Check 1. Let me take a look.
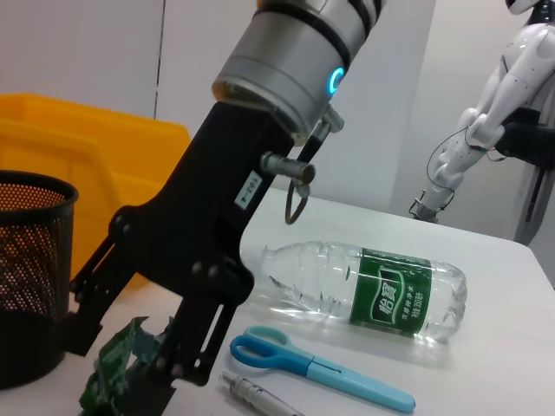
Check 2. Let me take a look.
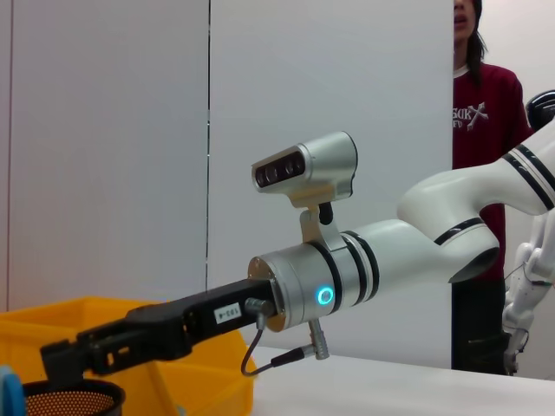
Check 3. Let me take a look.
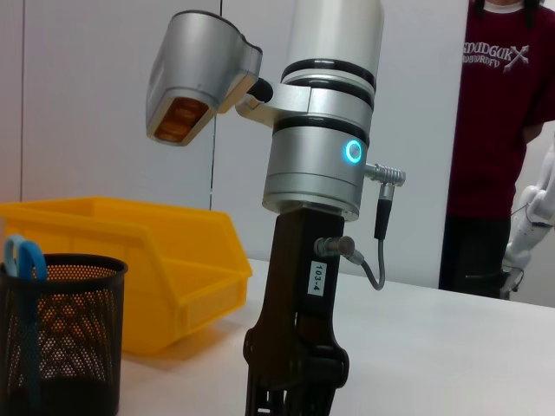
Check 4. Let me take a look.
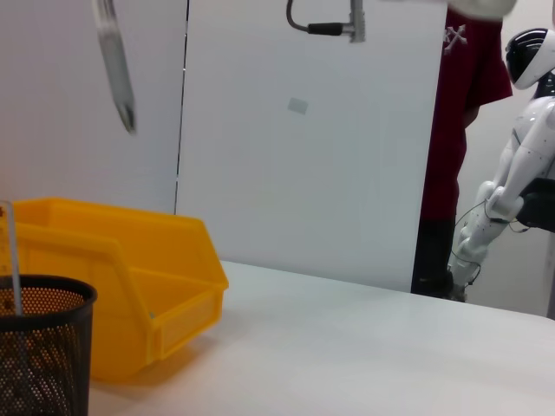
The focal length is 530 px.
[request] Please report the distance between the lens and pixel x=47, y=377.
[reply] Approximately 0.29 meters.
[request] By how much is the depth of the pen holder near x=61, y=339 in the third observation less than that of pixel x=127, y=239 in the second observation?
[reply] 0.39 meters.
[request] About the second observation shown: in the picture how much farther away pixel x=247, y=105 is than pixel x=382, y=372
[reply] Approximately 0.16 meters.
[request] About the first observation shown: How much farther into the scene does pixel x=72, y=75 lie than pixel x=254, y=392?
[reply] Approximately 0.36 meters.
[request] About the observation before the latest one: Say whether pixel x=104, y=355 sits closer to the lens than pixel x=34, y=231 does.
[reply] Yes.
